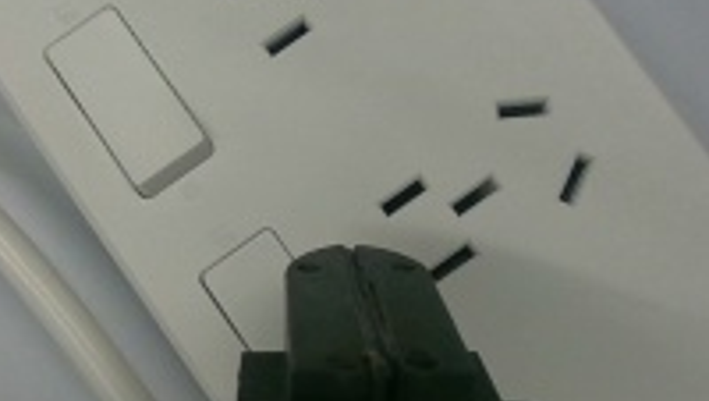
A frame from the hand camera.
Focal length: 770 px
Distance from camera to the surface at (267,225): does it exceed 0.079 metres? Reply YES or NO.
YES
